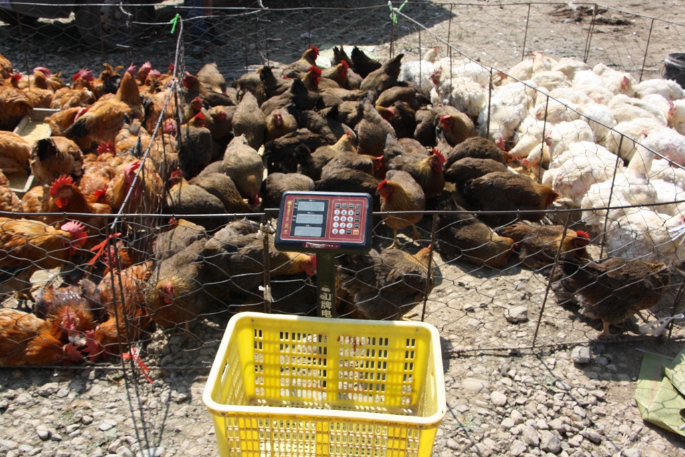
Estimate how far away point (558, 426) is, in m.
3.37
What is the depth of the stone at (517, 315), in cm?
431.6
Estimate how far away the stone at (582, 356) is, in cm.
389.3
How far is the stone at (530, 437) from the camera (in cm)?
328.9
